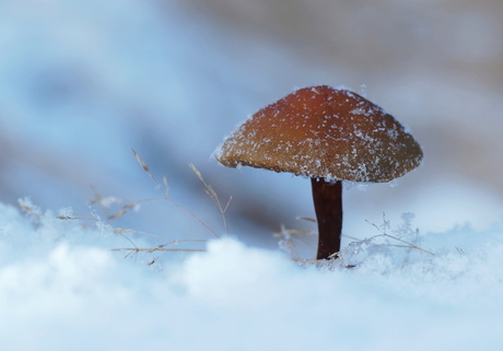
1. For this image, determine the depth of the mushroom stem seen at (328, 215). A rough figure will do.
12cm or so.
2. Guess how far the mushroom seen at (325, 149) is from the lens. A rough figure will do.
11cm from the camera.
3. Find the depth of the spot at pixel (42, 302). A rough figure will do.
Maybe 9cm.
